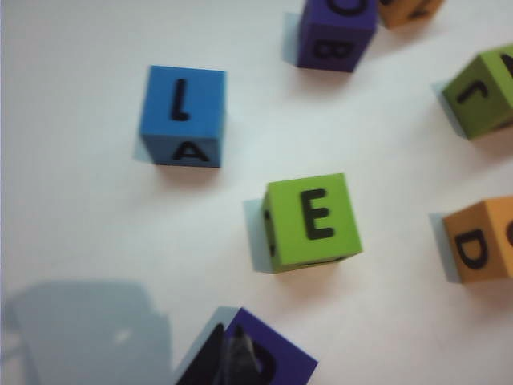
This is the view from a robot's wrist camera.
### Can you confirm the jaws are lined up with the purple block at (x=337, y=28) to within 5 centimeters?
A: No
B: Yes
A

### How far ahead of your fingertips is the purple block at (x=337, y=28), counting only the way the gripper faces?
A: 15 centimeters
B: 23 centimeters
B

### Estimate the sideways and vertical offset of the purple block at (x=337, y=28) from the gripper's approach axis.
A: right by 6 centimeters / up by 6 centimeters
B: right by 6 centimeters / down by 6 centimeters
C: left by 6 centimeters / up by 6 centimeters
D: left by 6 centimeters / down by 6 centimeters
A

